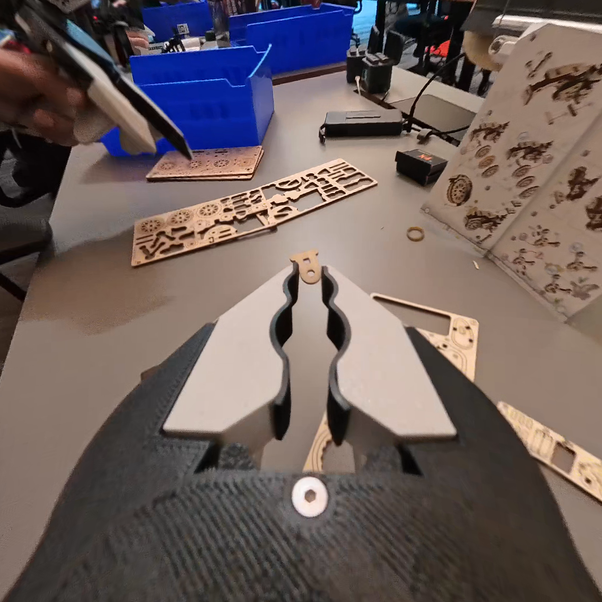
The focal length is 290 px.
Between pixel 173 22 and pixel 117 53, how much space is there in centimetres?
27.4

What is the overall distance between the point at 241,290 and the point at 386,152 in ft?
1.074

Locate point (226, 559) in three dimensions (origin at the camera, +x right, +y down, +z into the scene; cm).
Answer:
(-1.1, 3.8, 4.5)

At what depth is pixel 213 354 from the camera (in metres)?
0.085

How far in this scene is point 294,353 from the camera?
240 mm

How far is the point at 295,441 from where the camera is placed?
0.649 feet

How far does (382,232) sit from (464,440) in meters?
0.288

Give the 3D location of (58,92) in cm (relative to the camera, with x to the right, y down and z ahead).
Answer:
(-21.3, -18.4, 26.4)

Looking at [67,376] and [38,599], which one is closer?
[38,599]

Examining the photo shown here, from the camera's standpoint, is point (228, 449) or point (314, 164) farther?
point (314, 164)

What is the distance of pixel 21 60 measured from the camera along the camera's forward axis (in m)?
0.253

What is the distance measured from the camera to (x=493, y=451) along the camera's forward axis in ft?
0.196

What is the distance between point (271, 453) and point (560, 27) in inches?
13.98

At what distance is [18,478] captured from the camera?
0.203 metres

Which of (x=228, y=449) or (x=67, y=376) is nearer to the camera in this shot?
(x=228, y=449)

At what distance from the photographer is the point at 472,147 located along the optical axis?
265mm

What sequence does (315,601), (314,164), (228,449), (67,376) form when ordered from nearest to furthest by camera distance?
(315,601)
(228,449)
(67,376)
(314,164)

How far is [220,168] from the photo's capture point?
0.446 metres

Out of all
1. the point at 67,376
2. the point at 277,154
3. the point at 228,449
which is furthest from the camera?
the point at 277,154

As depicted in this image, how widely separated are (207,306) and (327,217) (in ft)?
0.575

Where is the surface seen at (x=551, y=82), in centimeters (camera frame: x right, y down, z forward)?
(18.7, -16.3, 20.8)

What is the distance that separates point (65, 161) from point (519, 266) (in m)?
1.311

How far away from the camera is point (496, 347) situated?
22.3 centimetres
